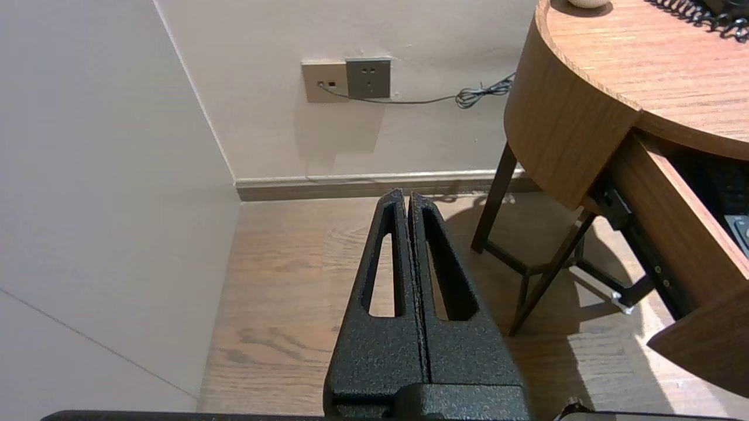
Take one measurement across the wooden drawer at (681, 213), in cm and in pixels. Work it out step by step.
True span ≈ 5.5 cm
Endpoints: (649, 236), (700, 200)
Apparent span = √((700 − 649)² + (236 − 200)²) = 62 px
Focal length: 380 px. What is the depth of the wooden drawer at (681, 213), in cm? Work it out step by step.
Distance = focal length × true span / apparent span = 380 × 5.5 / 62 = 33.7 cm
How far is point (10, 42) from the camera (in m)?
0.361
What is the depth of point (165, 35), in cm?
65.3
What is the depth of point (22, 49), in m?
0.373
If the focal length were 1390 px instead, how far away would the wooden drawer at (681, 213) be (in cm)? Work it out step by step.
Distance = focal length × true span / apparent span = 1390 × 5.5 / 62 = 123.3 cm
